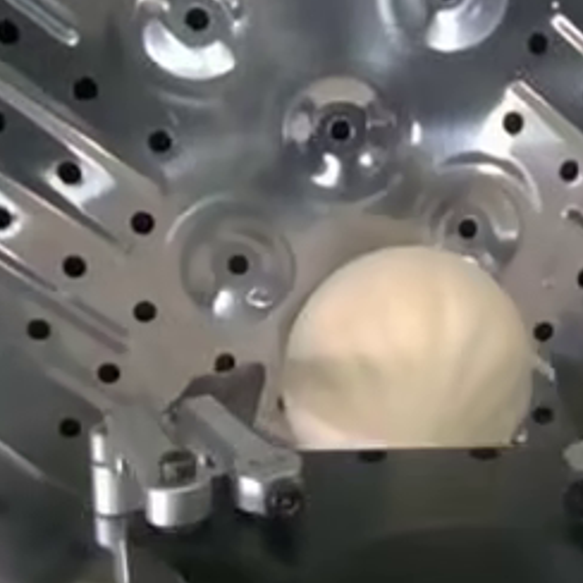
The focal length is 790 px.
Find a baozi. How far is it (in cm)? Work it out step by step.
Location: (404, 354)
Endpoints: (285, 347), (536, 347)
Apparent size = 536 − 285 = 251 px
True size ≈ 7.9 cm
Distance from the camera = focal length × true size / apparent size = 790 × 7.9 / 251 = 24.9 cm
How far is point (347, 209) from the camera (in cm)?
24.2
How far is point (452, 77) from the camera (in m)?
0.239
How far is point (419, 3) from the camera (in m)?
0.232
